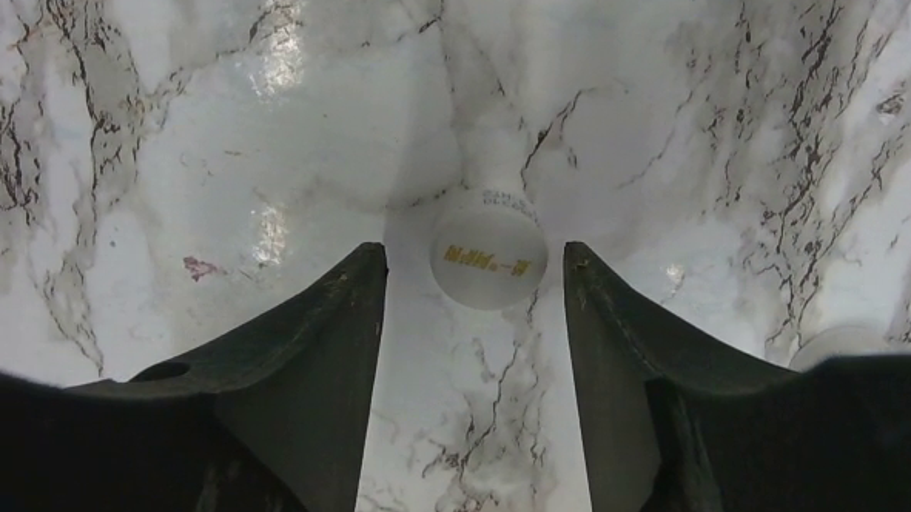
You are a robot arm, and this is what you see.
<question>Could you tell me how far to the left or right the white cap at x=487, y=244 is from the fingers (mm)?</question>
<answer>Should be 4 millimeters to the right.</answer>
